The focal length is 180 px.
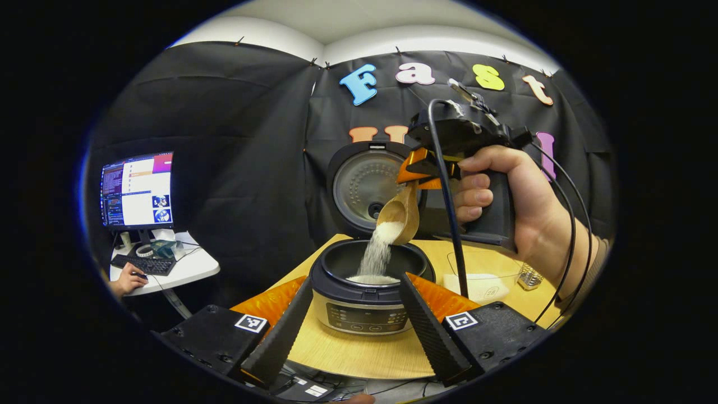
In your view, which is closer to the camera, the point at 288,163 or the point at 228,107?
the point at 228,107

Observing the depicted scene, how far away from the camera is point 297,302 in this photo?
96mm

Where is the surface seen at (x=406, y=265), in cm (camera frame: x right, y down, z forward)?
(10.1, 14.3, 33.6)

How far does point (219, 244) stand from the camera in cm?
65.6

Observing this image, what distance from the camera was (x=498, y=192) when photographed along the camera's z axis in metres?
0.122

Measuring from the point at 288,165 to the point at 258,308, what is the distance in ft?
2.967

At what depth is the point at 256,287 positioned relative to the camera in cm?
78.4

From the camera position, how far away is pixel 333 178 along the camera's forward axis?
0.361 m

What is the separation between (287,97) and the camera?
31.10 inches

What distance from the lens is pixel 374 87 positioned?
0.785 metres

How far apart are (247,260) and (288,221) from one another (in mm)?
336

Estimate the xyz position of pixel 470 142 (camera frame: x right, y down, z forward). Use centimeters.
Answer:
(10.3, -6.3, 13.1)

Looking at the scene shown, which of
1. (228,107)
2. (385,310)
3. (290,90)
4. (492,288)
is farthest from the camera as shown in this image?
(290,90)

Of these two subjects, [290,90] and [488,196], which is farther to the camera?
[290,90]

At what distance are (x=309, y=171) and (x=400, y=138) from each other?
0.507 metres

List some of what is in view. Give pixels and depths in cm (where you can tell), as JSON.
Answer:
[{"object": "mesh chopstick holder", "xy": [529, 275]}, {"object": "monitor", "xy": [137, 187]}, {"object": "rice cooker", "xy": [365, 300], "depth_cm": 19.1}, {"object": "wooden spoon", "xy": [399, 216]}]

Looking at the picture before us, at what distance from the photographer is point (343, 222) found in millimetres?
396

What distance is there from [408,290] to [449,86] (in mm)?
991
